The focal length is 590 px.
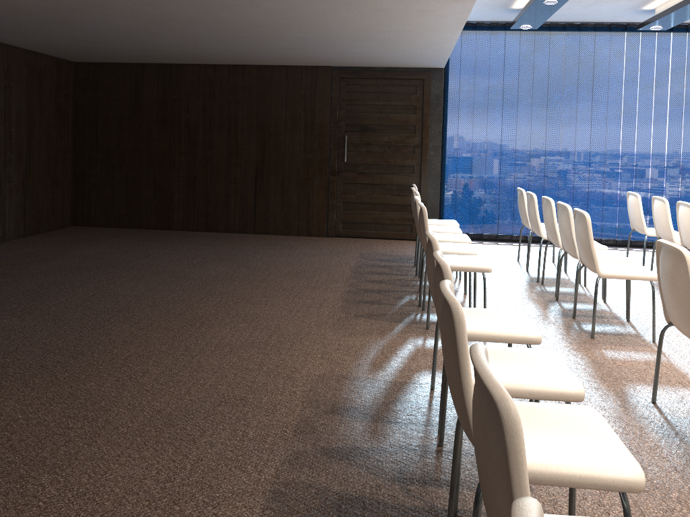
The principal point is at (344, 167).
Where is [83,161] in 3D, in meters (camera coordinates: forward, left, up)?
(8.84, 3.92, 0.08)

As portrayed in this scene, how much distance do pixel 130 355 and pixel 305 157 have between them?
5117 millimetres

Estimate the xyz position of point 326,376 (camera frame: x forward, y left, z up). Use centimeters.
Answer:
(336, 11, -119)

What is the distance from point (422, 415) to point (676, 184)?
271 inches

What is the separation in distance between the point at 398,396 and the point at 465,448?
0.58 m

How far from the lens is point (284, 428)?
273cm

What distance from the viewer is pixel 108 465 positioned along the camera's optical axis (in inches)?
93.6

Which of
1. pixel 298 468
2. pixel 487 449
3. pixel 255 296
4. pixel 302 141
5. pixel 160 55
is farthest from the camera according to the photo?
pixel 302 141

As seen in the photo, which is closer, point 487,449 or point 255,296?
point 487,449

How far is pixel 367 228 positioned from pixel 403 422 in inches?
224

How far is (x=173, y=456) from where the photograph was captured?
2463 mm

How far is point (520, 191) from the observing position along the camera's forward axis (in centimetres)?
678

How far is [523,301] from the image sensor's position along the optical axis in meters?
5.20

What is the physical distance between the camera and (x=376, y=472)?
7.83 feet

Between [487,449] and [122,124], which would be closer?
[487,449]

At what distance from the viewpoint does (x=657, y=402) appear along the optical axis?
10.3 feet

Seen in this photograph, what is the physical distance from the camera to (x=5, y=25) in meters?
6.11

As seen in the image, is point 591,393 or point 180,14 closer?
point 591,393

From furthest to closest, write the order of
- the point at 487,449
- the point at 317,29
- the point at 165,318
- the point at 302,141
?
1. the point at 302,141
2. the point at 317,29
3. the point at 165,318
4. the point at 487,449

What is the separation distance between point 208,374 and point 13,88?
5770 millimetres

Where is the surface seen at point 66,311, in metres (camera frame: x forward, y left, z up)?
(4.48, 2.12, -1.09)

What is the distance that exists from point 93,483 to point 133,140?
23.1 ft

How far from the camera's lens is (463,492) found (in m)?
2.26
